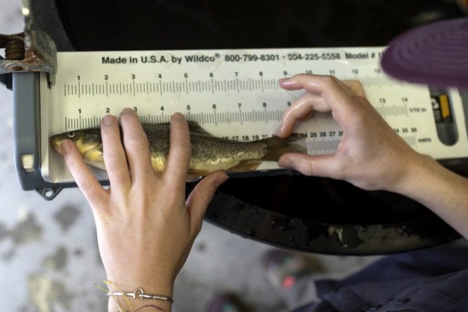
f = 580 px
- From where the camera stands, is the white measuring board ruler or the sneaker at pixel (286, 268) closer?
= white measuring board ruler
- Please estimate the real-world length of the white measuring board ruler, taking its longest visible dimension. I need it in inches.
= 16.9
